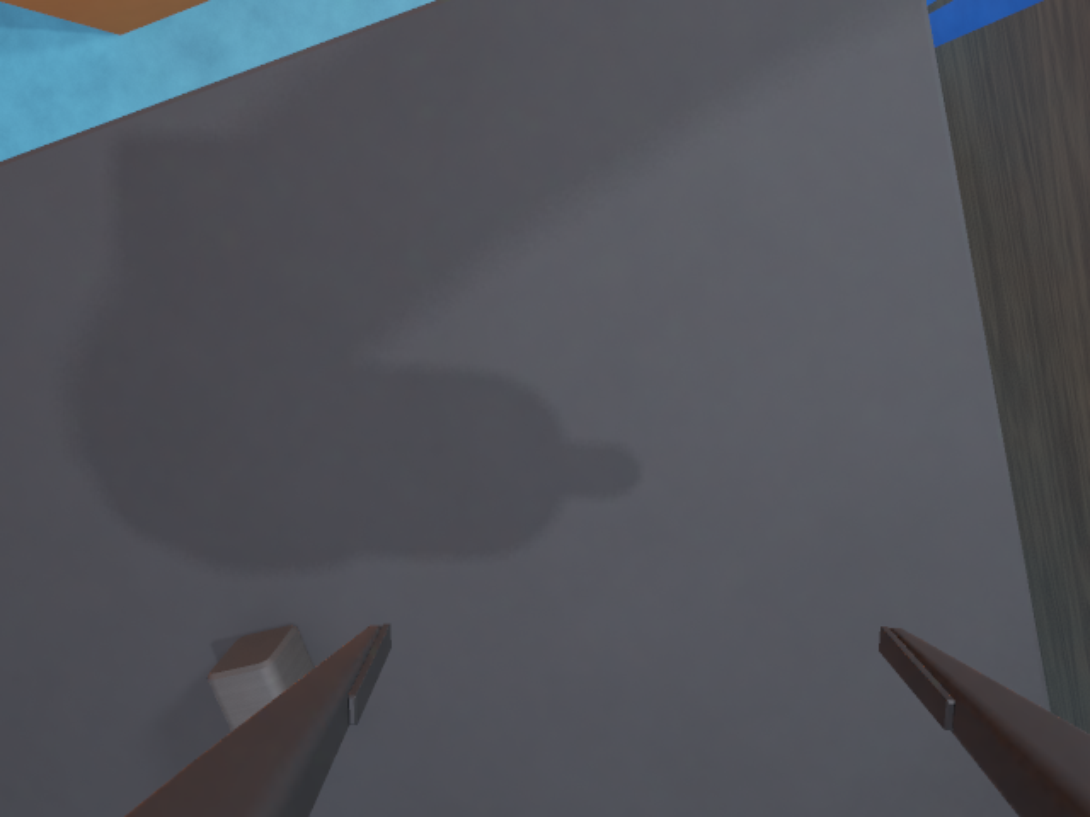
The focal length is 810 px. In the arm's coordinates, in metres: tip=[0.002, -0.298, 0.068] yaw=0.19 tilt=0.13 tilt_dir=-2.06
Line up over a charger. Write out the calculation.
Charger: pixel (258, 671)
Going straight down, the gripper lands at: (632, 440)
Error right in the picture ≈ -0.127 m
Error up in the picture ≈ -0.077 m
Picture right, in the arm's axes = (cos(yaw), sin(yaw)) = (cos(0.19), sin(0.19)) = (0.982, 0.189)
Picture up, in the arm's axes = (-sin(yaw), cos(yaw)) = (-0.189, 0.982)
Move = error right × picture right + error up × picture up = -0.127 × (0.982, 0.189) + (-0.077) × (-0.189, 0.982) = (-0.110, -0.100) m
New position = tip + move = (0.002, -0.298) + (-0.110, -0.100) = (-0.108, -0.398) m
Length of the move = √((-0.110)² + (-0.100)²) = 0.149 m
Lined up to begin with (within 0.02 m)? 0.149 ≥ 0.02, so no
